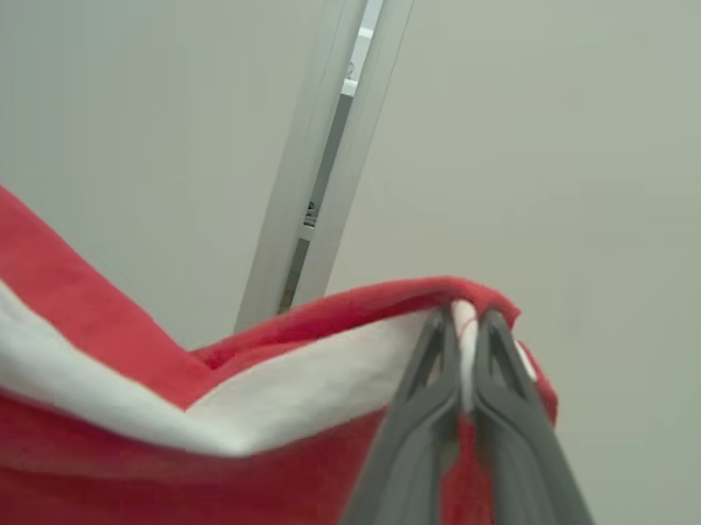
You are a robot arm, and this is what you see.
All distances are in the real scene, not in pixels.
Operator: How long would a straight line from point column 684, row 308 to point column 651, row 285 be? Answer in a sentence.
Robot: Measured in 3D, the distance from point column 684, row 308 to point column 651, row 285 is 0.044 metres.
Operator: Point column 594, row 201 is how far from the camera? Answer in a sentence.
Robot: The depth at point column 594, row 201 is 0.510 metres.
Operator: What's the as-the-crow-flies distance from point column 280, row 151 to point column 450, row 227? Answer in a sentence.
Robot: Taking depth into account, point column 280, row 151 and point column 450, row 227 are 0.202 metres apart.
Operator: If I'm looking through this camera, how far away is point column 450, row 227? Answer in a sentence.
Robot: Point column 450, row 227 lies at roughly 0.542 metres from the camera.
Operator: Distance of point column 651, row 285 from the lens? Answer in a sentence.
Robot: Seen from the camera, point column 651, row 285 lies at a depth of 0.498 metres.
Operator: What's the distance to point column 280, row 151 from the camera position? Answer in a sentence.
Robot: Point column 280, row 151 is at a depth of 0.580 metres.
